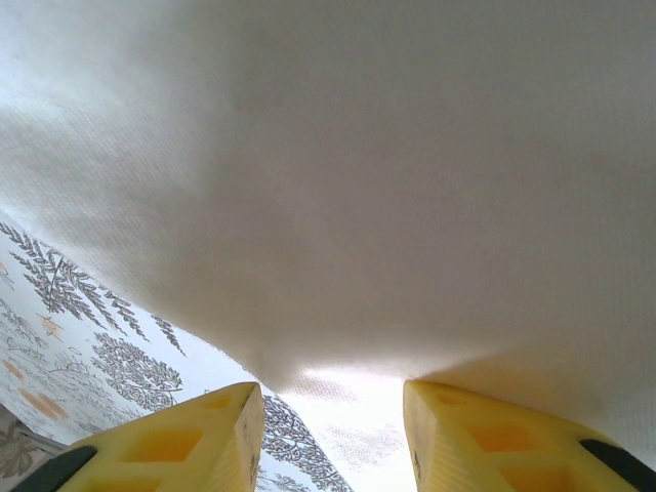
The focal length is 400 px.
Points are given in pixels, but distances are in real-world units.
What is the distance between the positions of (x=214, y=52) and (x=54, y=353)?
0.213m

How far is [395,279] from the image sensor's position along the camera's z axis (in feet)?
0.247

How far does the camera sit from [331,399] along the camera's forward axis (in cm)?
10.4

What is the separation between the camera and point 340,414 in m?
0.110

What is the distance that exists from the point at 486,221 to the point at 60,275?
150mm

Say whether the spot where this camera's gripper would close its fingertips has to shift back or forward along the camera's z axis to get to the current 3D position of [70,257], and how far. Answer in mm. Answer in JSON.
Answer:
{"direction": "forward", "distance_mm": 31}

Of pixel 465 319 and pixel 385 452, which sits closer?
pixel 465 319

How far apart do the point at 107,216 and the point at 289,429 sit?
8.8 cm

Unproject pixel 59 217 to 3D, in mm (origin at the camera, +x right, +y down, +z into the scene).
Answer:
(-76, -8, 111)

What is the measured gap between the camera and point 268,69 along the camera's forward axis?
6.1 centimetres

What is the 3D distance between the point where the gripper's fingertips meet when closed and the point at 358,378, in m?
0.007

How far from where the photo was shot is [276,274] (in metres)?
0.089

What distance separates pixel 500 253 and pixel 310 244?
35 millimetres

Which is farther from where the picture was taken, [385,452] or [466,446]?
[385,452]

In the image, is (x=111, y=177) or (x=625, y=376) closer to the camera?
(x=625, y=376)

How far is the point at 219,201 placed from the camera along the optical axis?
0.276 feet

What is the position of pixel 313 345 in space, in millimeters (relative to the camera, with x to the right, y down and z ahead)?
(-4, 24, 96)

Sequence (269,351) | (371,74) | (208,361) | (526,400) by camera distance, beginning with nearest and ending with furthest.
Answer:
(371,74) < (526,400) < (269,351) < (208,361)

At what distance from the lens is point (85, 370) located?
0.669 feet

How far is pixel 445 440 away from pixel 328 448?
0.071 meters

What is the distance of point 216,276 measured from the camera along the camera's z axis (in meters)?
0.099

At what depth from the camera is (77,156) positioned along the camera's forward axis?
9.6 cm

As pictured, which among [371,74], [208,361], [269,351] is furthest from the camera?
[208,361]

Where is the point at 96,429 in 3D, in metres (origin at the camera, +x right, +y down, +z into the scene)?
(-0.165, 0.130, 0.279)

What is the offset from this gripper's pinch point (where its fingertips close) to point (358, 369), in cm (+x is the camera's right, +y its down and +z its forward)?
(0.5, -0.7, 0.0)

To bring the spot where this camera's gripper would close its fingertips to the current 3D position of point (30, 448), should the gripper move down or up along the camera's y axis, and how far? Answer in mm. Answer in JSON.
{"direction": "down", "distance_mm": 217}

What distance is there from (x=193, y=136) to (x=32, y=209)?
0.231ft
